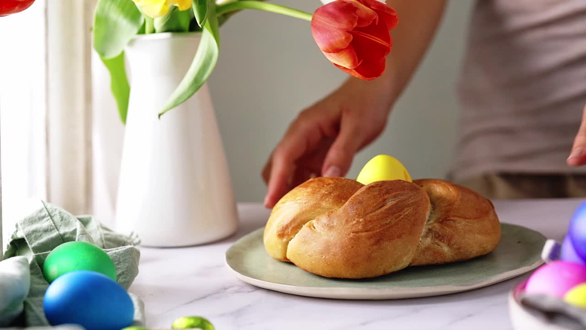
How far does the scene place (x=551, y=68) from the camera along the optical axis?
1.13 m

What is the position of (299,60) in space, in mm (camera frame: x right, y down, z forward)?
(18, -282, 1682)

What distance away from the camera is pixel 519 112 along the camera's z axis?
1.18 meters

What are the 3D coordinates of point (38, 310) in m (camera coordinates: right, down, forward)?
(-0.17, 0.09, 0.40)

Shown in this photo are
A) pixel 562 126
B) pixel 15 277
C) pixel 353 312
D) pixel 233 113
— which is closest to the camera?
pixel 15 277

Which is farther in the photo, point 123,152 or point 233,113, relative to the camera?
point 233,113

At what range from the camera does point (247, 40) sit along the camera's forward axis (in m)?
1.65

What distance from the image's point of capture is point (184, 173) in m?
0.68

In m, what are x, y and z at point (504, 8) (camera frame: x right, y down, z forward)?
(0.39, -0.29, 1.15)

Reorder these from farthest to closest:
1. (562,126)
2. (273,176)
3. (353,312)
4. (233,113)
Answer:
(233,113), (562,126), (273,176), (353,312)

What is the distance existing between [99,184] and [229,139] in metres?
0.77

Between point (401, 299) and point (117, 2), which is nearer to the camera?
point (401, 299)

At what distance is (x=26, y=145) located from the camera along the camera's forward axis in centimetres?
81

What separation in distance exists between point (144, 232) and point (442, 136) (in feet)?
4.13

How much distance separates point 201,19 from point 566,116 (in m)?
0.78

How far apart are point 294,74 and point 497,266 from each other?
1196mm

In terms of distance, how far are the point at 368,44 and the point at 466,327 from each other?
0.24m

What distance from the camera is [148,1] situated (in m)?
0.54

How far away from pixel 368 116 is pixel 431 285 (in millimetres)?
562

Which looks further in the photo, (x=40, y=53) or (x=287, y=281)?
(x=40, y=53)

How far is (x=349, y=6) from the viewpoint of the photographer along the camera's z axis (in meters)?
0.52

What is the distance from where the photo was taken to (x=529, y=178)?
1.17 meters

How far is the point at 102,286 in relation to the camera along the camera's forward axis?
39cm
